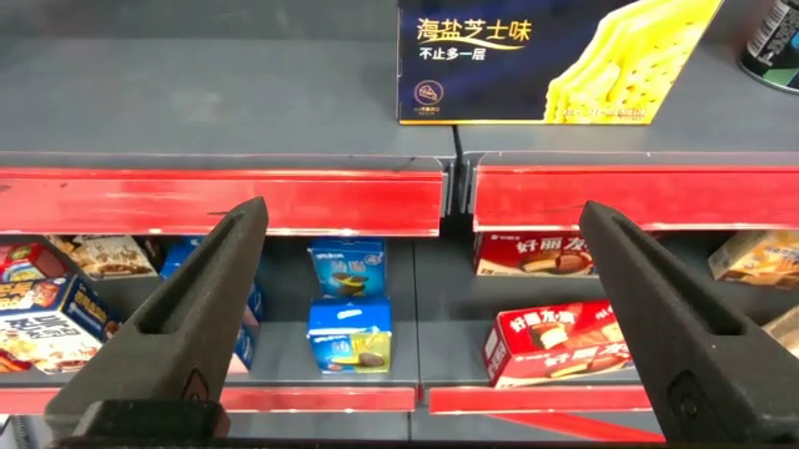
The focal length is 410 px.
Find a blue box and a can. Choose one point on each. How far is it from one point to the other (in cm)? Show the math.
Blue box: pixel (347, 334), depth ≈ 48.2 cm
Can: pixel (769, 56), depth ≈ 27.9 cm
Difference in the image plane ≈ 40.1 cm
Depth difference = 48.2 - 27.9 = 20.3 cm
Straight-line distance = √(difference in the image plane² + depth difference²) = √(40.1² + 20.3²) = 44.9 cm
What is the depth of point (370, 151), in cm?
23.9
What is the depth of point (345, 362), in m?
0.537
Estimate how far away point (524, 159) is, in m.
0.240
